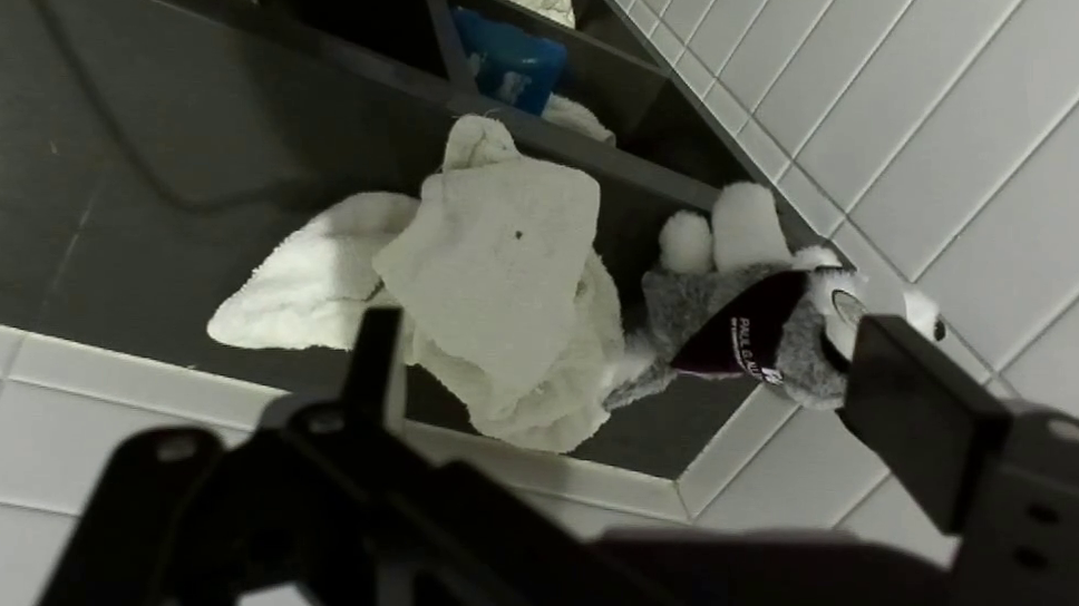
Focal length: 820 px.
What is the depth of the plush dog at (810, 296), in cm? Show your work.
True size ≈ 14.2 cm
Endpoints: (645, 296), (925, 296)
Size in the image = 925 − 645 = 280 px
Depth = focal length × true size ÷ size in the image = 820 × 14.2 ÷ 280 = 41.6 cm
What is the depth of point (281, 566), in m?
0.113
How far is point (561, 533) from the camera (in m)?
0.086
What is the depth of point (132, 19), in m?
0.358
